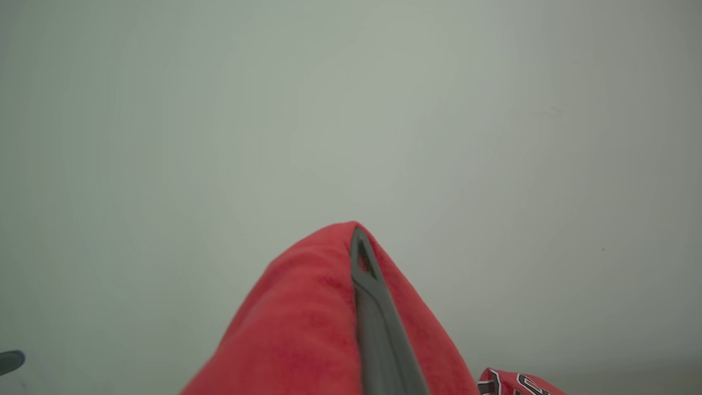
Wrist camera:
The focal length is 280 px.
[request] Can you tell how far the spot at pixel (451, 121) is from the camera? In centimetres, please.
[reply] approximately 56.7cm
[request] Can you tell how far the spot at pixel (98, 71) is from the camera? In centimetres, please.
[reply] approximately 61.8cm
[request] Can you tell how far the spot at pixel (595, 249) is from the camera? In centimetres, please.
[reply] approximately 54.2cm
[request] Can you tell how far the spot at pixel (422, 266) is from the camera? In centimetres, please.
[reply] approximately 57.8cm
